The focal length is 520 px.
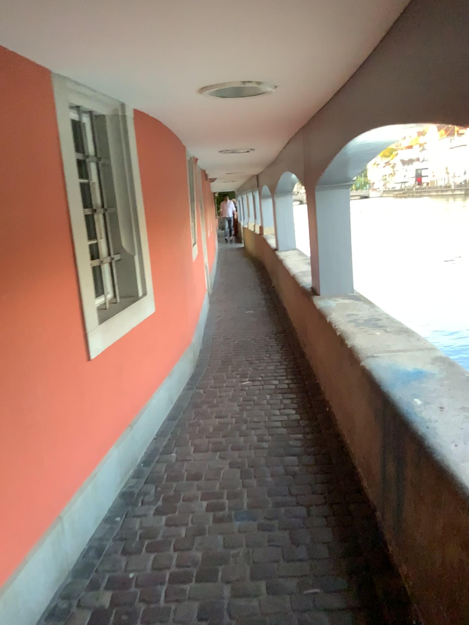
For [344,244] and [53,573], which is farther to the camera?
[344,244]

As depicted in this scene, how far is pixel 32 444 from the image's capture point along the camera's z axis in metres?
1.88

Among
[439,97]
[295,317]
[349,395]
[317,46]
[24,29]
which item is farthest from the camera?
[295,317]

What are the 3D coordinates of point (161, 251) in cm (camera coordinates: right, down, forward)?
(-53, -40, 379)

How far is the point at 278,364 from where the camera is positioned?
14.6ft

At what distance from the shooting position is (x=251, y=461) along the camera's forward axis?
284cm

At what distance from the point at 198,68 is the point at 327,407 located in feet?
7.13

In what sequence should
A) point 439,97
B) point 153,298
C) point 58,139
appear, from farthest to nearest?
1. point 153,298
2. point 58,139
3. point 439,97

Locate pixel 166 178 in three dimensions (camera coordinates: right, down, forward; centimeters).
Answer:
(-51, -96, 391)

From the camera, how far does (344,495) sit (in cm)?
245

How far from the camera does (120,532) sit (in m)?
2.30

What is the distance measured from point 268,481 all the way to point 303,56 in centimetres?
196

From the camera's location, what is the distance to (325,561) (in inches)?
80.0

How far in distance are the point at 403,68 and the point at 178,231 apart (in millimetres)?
2703

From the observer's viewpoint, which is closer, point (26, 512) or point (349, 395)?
point (26, 512)

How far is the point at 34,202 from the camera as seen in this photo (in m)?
1.97

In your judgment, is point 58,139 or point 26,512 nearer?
point 26,512

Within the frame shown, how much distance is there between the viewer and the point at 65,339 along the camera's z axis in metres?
2.18

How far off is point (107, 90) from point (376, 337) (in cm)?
186

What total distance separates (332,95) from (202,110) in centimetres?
79

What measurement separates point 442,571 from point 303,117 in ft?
9.30

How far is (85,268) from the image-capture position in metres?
2.45

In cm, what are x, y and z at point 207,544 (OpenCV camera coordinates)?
(-11, 100, 218)
